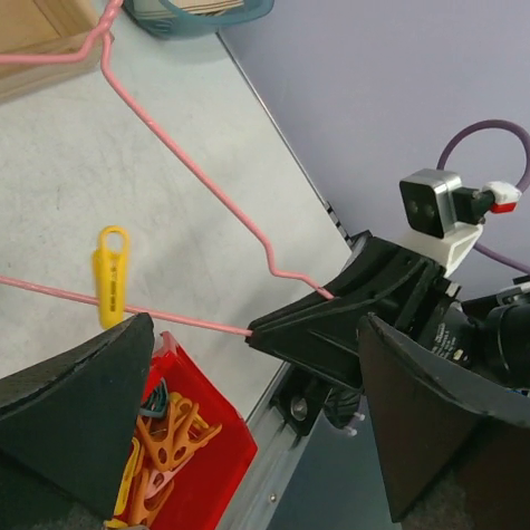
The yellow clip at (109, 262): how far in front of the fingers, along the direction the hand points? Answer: The along-axis distance from the fingertips to the yellow clip at (109, 262) works out to 7 centimeters.
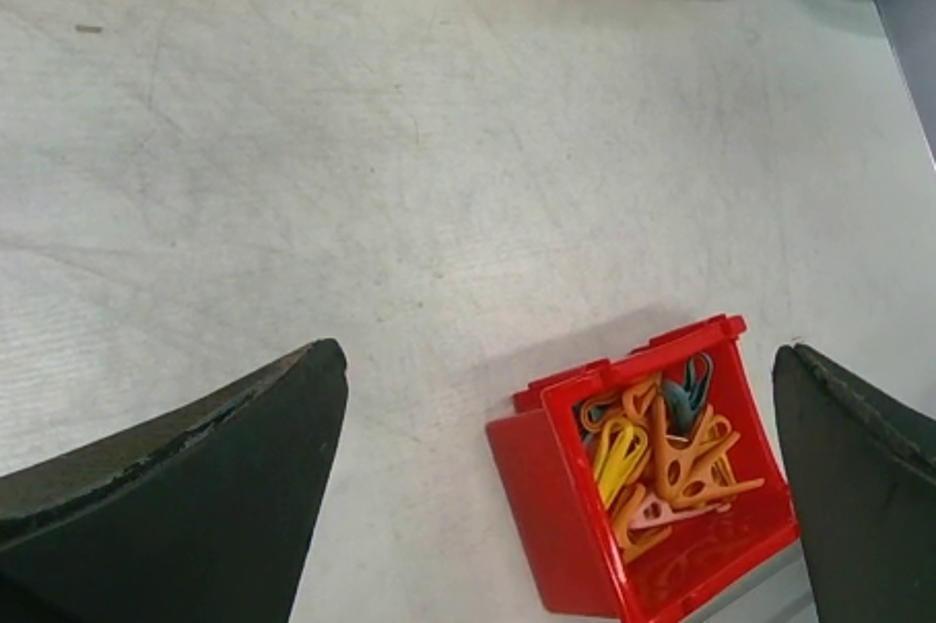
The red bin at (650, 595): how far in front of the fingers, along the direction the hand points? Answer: The along-axis distance from the fingertips to the red bin at (650, 595) works out to 4 centimeters.
